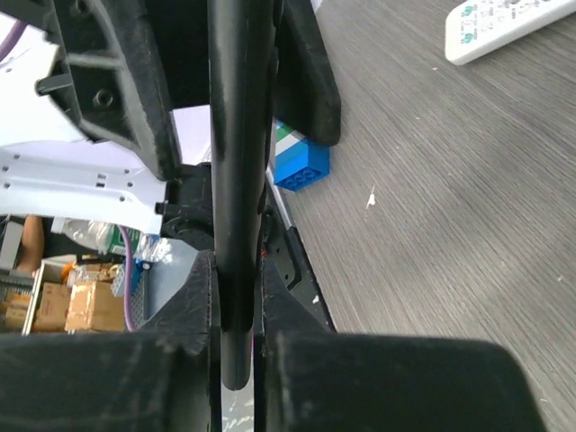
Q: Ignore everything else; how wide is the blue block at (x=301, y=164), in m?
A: Around 0.048 metres across.
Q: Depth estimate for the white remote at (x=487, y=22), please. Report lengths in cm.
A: Somewhere near 28.2 centimetres.
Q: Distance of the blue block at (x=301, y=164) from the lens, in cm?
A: The depth is 43.1 centimetres.
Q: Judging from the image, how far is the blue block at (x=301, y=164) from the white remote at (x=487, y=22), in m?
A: Estimated: 0.207 metres.
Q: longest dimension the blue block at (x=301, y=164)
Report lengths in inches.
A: About 2.8 inches, I think.
